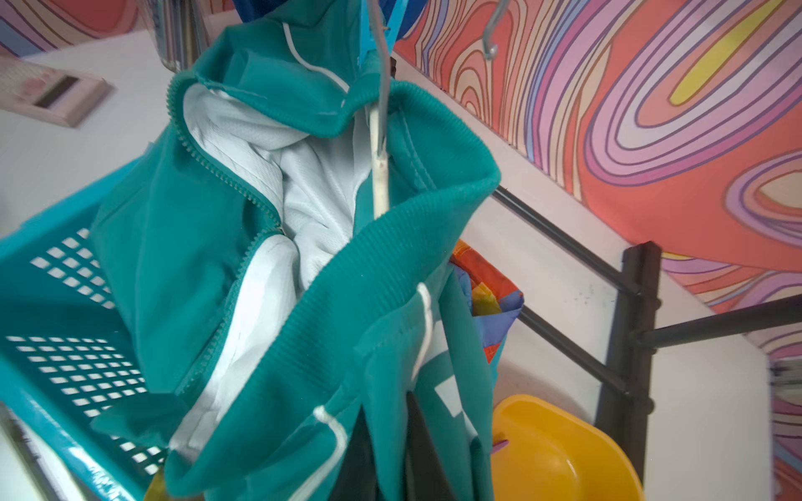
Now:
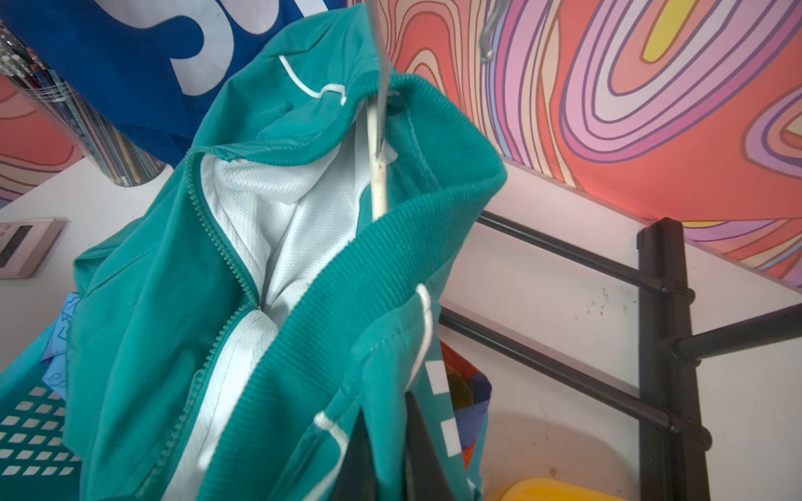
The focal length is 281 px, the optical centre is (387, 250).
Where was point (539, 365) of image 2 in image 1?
[535, 324]
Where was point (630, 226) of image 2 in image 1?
[619, 243]
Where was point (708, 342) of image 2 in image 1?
[669, 334]
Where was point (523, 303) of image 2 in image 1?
[525, 278]
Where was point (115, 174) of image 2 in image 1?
[171, 56]
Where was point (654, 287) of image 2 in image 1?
[631, 291]
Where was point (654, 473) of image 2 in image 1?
[606, 424]
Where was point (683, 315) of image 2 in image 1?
[650, 317]
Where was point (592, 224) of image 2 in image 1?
[590, 233]
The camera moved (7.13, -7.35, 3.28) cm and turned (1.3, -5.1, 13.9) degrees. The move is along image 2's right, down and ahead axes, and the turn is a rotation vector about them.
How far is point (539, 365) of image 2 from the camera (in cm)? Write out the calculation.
Same point in image 1: (535, 324)
Lens distortion: small
With the camera's turn undone = (535, 324) rotated by (-1.3, 5.1, -13.9) degrees = (585, 292)
Parallax in y = 292 - 365 = -73 px
Pixels from centre = 292 - 250 = 42 px
Depth = (focal length * move down - pixels from centre * move ahead) / parallax = (281 * (-7.35) - 42 * 3.28) / (-73) = (-2065.35 - 137.76) / (-73) = -2203.11 / (-73) = 30.2 cm
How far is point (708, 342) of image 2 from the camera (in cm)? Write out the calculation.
Same point in image 1: (669, 334)
Lens distortion: small
With the camera's turn undone = (669, 334) rotated by (-1.3, 5.1, -13.9) degrees = (740, 269)
Parallax in y = 269 - 342 = -73 px
Pixels from centre = 269 - 250 = 19 px
Depth = (focal length * move down - pixels from centre * move ahead) / parallax = (281 * (-7.35) - 19 * 3.28) / (-73) = (-2065.35 - 62.32) / (-73) = -2127.67 / (-73) = 29.1 cm
